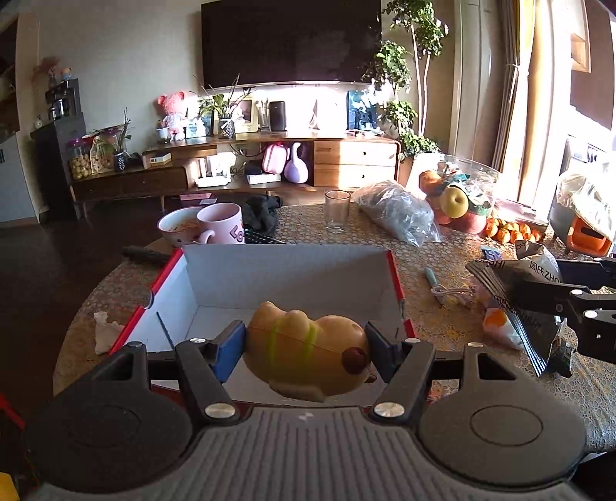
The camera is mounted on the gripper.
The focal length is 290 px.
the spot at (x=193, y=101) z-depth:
173.7 cm
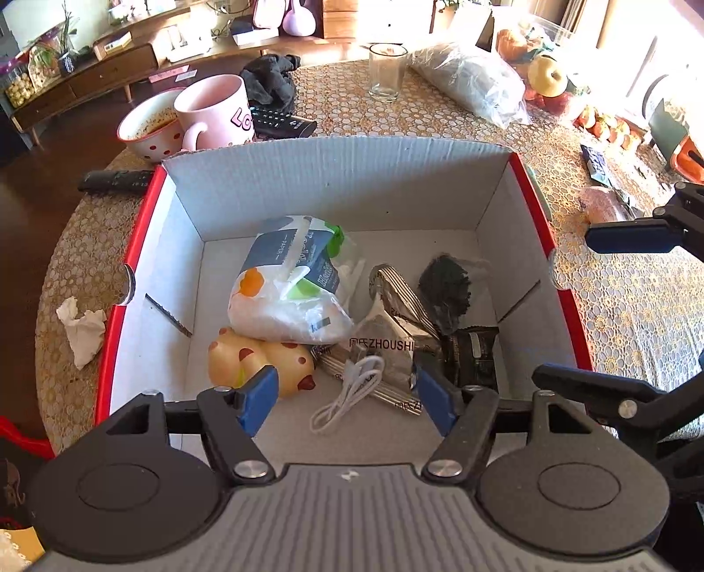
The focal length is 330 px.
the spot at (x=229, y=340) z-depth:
21.5 cm
